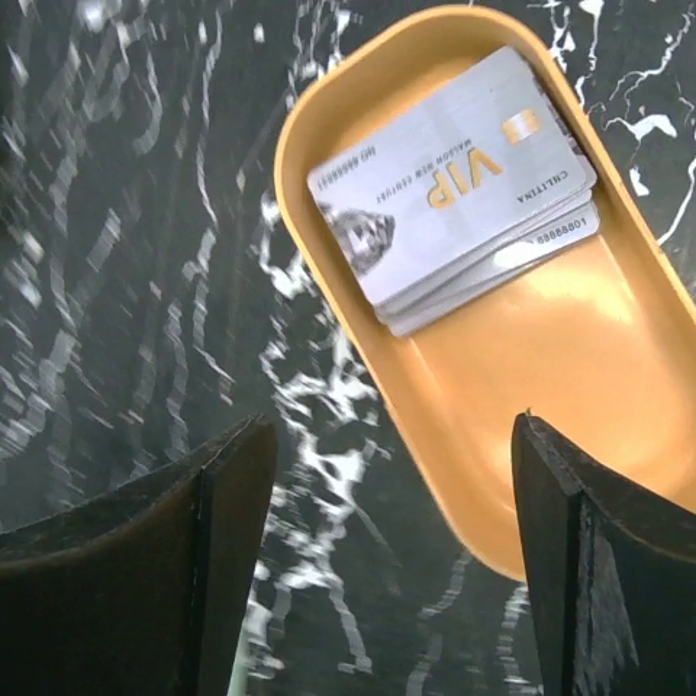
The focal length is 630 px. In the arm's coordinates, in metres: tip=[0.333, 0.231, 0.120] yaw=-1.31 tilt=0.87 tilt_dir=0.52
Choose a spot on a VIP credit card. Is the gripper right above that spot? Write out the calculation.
VIP credit card: pixel (470, 166)
Spot straight below the gripper: (473, 390)
Error right in the picture ≈ 0.005 m
Error up in the picture ≈ 0.079 m
Picture right, in the arm's axes = (cos(yaw), sin(yaw)) = (cos(-1.31), sin(-1.31)) = (0.258, -0.966)
Picture up, in the arm's axes = (-sin(yaw), cos(yaw)) = (0.966, 0.258)
Move = error right × picture right + error up × picture up = 0.005 × (0.258, -0.966) + 0.079 × (0.966, 0.258) = (0.078, 0.016) m
Target = tip + move = (0.333, 0.231) + (0.078, 0.016) = (0.411, 0.247) m
Length of the move = √(0.078² + 0.016²) = 0.080 m
Lined up (within 0.02 m)? 0.080 ≥ 0.02, so no
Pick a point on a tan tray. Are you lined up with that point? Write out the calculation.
Tan tray: pixel (582, 347)
Spot straight below the gripper: (473, 390)
Error right in the picture ≈ 0.041 m
Error up in the picture ≈ 0.016 m
Picture right, in the arm's axes = (cos(yaw), sin(yaw)) = (cos(-1.31), sin(-1.31)) = (0.258, -0.966)
Picture up, in the arm's axes = (-sin(yaw), cos(yaw)) = (0.966, 0.258)
Move = error right × picture right + error up × picture up = 0.041 × (0.258, -0.966) + 0.016 × (0.966, 0.258) = (0.026, -0.035) m
Target = tip + move = (0.333, 0.231) + (0.026, -0.035) = (0.359, 0.196) m
Length of the move = √(0.026² + (-0.035)²) = 0.044 m
Lined up (within 0.02 m)? 0.044 ≥ 0.02, so no
